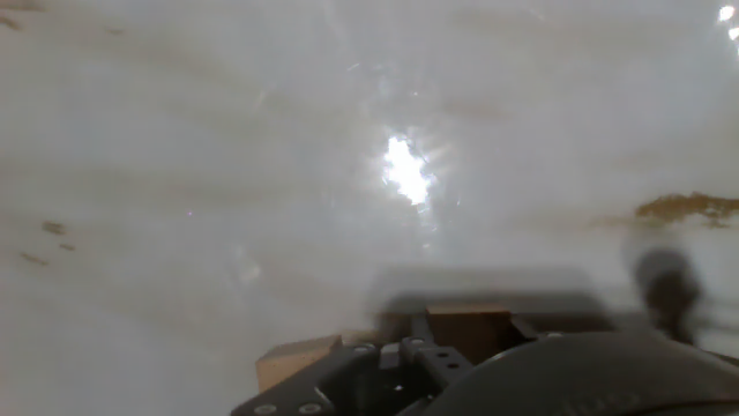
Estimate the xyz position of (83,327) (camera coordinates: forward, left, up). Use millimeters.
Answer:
(305, 170, -68)

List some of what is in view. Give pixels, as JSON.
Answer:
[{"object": "small tan block", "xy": [469, 331]}]

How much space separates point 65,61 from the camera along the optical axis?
300mm

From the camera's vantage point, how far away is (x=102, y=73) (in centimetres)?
29.9

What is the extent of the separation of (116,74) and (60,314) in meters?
0.143

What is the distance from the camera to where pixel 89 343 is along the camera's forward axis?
0.305m

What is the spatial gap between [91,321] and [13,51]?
0.162 metres

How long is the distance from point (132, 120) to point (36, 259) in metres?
0.099

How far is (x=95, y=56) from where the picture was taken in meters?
0.299

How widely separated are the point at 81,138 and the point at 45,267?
7.8 cm

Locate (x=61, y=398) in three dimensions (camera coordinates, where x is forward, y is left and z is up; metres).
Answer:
(0.310, 0.187, -0.111)

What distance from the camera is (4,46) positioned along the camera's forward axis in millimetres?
300

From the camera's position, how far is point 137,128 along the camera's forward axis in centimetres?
29.8

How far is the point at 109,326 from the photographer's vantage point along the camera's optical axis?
0.995ft

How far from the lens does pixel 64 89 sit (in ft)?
0.987
